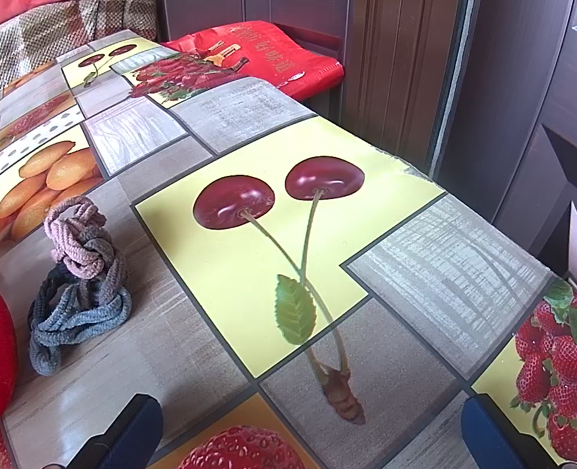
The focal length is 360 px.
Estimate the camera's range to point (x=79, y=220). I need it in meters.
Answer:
about 0.126 meters
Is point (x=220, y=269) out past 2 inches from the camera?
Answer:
yep
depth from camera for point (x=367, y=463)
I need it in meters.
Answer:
about 0.090 meters
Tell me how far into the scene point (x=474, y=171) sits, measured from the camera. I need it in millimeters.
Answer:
about 400 millimeters
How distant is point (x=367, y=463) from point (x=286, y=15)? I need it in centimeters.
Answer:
about 70.1 centimeters
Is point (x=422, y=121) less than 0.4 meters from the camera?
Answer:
yep
